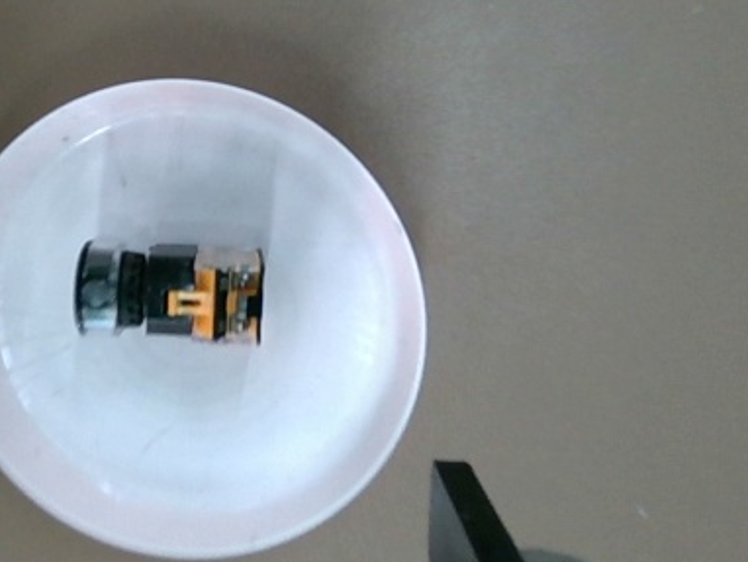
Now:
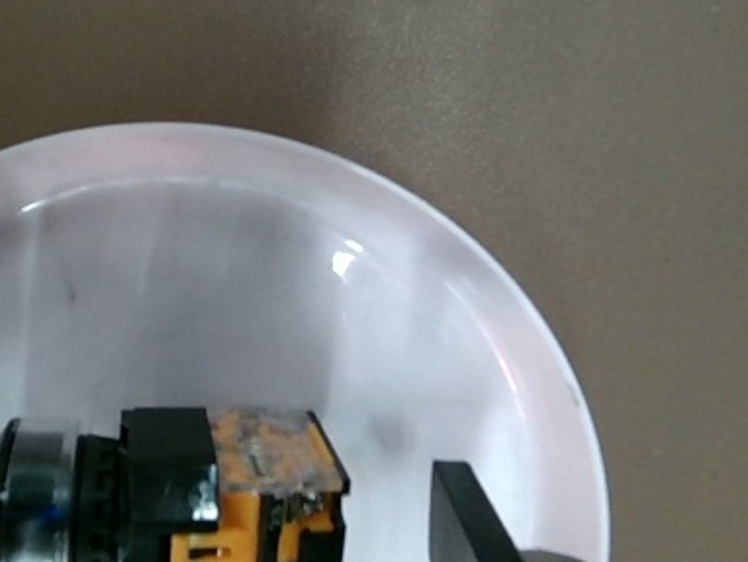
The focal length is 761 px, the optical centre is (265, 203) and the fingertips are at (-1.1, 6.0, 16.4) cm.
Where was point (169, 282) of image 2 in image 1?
[177, 173]
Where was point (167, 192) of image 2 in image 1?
[175, 121]
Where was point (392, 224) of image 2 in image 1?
[303, 139]
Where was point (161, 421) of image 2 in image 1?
[171, 248]
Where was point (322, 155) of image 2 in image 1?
[263, 99]
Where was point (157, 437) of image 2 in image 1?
[166, 253]
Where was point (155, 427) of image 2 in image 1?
[167, 250]
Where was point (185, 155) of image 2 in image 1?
[185, 99]
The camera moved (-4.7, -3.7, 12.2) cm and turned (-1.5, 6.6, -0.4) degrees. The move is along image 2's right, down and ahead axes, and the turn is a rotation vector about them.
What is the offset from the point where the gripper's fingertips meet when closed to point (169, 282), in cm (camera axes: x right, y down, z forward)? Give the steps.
Match in image 1: (177, 173)
Lens distortion: small
Corrected for the turn = (177, 173) rotated by (1.5, -6.6, 0.4) degrees = (87, 151)
Parallax in y = 151 - 282 = -131 px
Pixels from centre = 151 - 203 = -52 px
Depth = (focal length * move down - pixels from centre * move ahead) / parallax = (761 * (-3.7) - (-52) * 12.2) / (-131) = (-2815.7 - (-634.4)) / (-131) = -2181.3 / (-131) = 16.7 cm
Right of the camera = (x - centre x) * depth / focal length = (169 - 265) * 16.7 / 761 = -2.1 cm
Down from the camera = (y - centre y) * depth / focal length = (282 - 203) * 16.7 / 761 = 1.7 cm
From the fingertips = (right, down, depth) - fingertips = (-2.1, 1.7, 16.7) - (-1.1, 6.0, 16.4) = (-1.0, -4.3, 0.3) cm
Would the fingertips close on that exact spot? no
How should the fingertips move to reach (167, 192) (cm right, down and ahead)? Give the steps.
Match in image 1: (175, 121)
Lens distortion: small
Corrected for the turn = (175, 121) rotated by (1.5, -6.6, 0.4) degrees = (85, 98)
Parallax in y = 98 - 192 = -94 px
Pixels from centre = 98 - 203 = -105 px
Depth = (focal length * move down - pixels from centre * move ahead) / parallax = (761 * (-3.7) - (-105) * 12.2) / (-94) = (-2815.7 - (-1281)) / (-94) = -1534.7 / (-94) = 16.3 cm
Right of the camera = (x - centre x) * depth / focal length = (167 - 265) * 16.3 / 761 = -2.1 cm
Down from the camera = (y - centre y) * depth / focal length = (192 - 203) * 16.3 / 761 = -0.2 cm
From the fingertips = (right, down, depth) - fingertips = (-2.1, -0.2, 16.3) - (-1.1, 6.0, 16.4) = (-1.0, -6.2, -0.1) cm
Would the fingertips close on that exact spot? no
